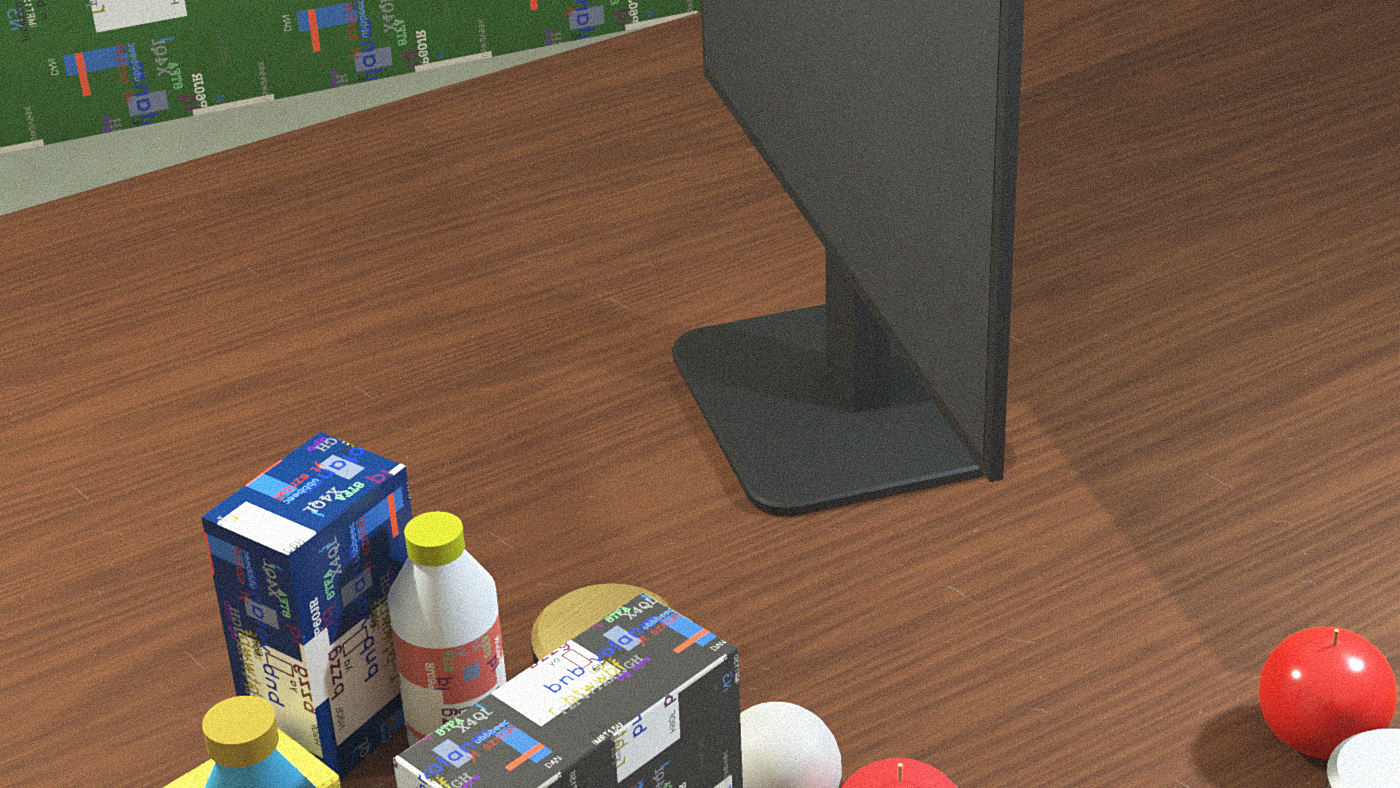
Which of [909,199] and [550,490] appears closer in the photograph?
[909,199]

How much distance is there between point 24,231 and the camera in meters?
1.755

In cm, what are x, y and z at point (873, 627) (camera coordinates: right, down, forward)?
(10.0, 13.5, 132.1)

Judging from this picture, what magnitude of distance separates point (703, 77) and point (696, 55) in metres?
0.044

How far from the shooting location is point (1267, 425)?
147.6cm

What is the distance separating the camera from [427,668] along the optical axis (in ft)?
3.934

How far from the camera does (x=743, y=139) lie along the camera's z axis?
1.838 m

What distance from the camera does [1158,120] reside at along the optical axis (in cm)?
183.9

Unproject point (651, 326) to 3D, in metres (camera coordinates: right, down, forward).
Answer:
(-0.034, -0.047, 1.606)

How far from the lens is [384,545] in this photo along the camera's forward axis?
3.941 ft

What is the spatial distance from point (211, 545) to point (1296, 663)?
56.6 cm

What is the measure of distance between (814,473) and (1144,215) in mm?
423

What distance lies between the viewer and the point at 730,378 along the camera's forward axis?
152.8cm

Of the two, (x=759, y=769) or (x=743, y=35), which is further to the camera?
(x=743, y=35)

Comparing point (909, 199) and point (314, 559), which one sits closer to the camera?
point (314, 559)

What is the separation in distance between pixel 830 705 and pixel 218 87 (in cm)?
239.1

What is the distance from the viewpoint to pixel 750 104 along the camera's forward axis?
155.3cm
